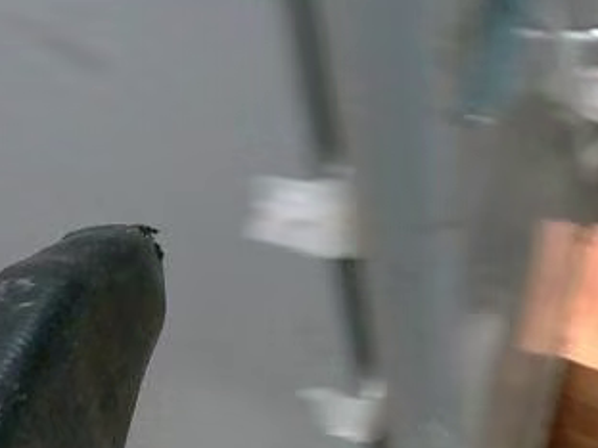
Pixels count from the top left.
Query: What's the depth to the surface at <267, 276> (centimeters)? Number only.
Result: 31.7
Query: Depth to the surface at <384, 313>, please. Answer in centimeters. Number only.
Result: 30.3
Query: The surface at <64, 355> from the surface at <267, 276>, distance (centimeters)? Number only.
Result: 24.6
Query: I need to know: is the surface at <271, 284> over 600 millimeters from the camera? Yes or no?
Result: no
